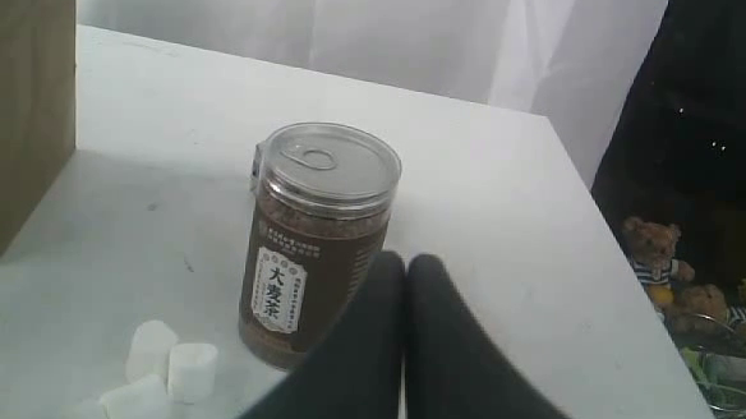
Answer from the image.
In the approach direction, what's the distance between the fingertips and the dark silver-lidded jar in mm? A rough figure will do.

Something like 175 mm.

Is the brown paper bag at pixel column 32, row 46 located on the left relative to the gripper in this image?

yes

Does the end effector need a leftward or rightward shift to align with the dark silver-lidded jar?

Left, as far as I can tell.

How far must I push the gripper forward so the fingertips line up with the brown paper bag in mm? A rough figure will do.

Roughly 289 mm.

